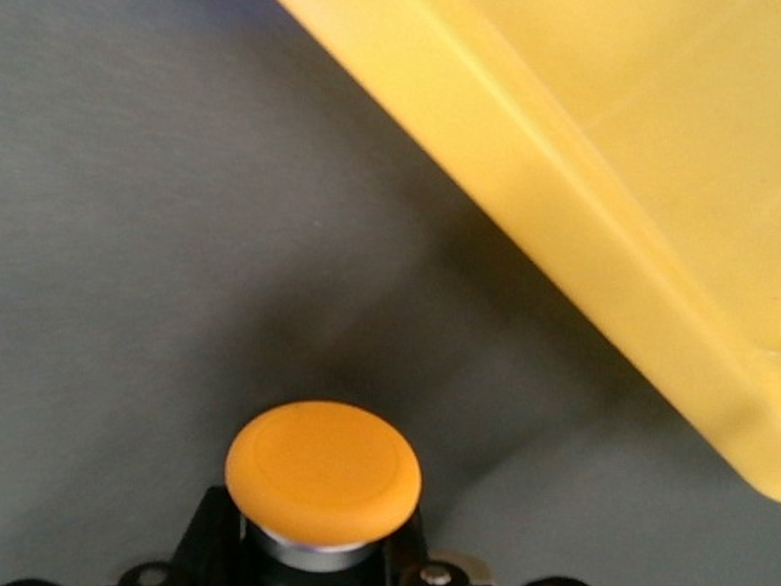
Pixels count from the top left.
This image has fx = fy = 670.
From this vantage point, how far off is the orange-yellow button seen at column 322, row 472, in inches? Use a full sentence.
The z-distance from the camera to the orange-yellow button seen at column 322, row 472 is 5.0 inches.

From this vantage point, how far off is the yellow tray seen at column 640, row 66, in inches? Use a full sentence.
The z-distance from the camera to the yellow tray seen at column 640, row 66 is 5.3 inches.

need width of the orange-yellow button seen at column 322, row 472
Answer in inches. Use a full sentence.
A grasp on the orange-yellow button seen at column 322, row 472 requires a jaw opening of about 1.5 inches.

